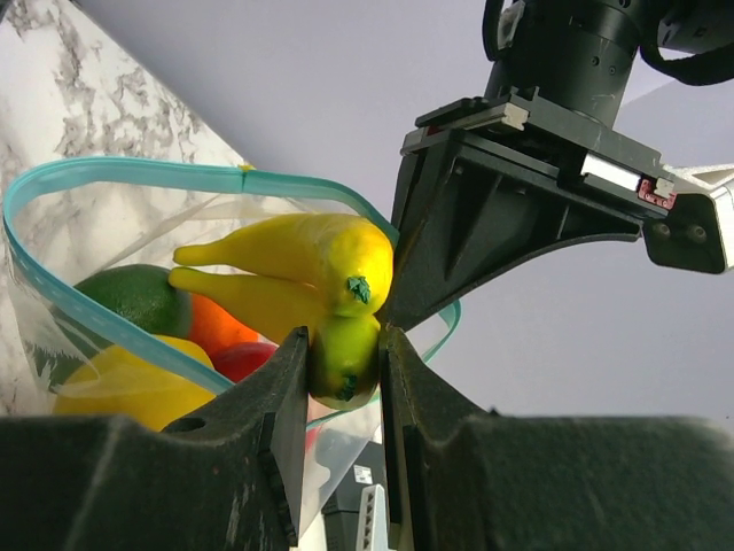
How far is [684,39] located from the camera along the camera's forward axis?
186 mm

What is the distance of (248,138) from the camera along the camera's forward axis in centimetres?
76.4

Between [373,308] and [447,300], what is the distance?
0.225 feet

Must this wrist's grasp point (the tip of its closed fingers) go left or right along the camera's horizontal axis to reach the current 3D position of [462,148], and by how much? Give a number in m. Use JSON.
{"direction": "right", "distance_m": 0.040}

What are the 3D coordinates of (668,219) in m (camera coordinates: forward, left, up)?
(0.218, -0.146, 0.029)

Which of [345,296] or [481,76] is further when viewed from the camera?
[481,76]

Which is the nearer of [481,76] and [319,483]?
[319,483]

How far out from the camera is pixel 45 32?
0.45 metres

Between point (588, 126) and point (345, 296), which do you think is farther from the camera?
point (588, 126)

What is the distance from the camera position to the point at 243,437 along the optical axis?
0.06 m

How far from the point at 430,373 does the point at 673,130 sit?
2.484 ft

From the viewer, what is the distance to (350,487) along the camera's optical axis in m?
0.57

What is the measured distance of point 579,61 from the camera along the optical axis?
0.17 metres

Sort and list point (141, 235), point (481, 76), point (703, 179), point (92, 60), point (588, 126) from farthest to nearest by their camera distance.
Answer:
1. point (481, 76)
2. point (92, 60)
3. point (141, 235)
4. point (703, 179)
5. point (588, 126)

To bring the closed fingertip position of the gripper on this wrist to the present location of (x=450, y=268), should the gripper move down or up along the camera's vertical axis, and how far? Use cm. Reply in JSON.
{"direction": "up", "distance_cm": 2.4}

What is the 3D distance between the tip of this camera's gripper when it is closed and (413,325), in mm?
49

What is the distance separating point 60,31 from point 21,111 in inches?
5.66

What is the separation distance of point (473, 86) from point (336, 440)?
0.61m

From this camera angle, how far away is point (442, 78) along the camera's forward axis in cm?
74.7

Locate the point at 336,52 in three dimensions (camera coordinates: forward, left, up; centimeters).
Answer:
(67.2, 5.1, 34.1)

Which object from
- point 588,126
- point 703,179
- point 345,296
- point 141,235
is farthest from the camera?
point 141,235

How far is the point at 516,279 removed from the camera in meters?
0.83

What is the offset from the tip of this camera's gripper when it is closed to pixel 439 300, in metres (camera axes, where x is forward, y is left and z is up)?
(0.042, -0.035, 0.010)

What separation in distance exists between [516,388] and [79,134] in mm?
700

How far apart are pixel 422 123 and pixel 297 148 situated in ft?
2.11

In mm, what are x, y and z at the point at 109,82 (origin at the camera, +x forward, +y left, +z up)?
(507, 298, 225)

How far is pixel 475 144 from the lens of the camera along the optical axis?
16.5 centimetres
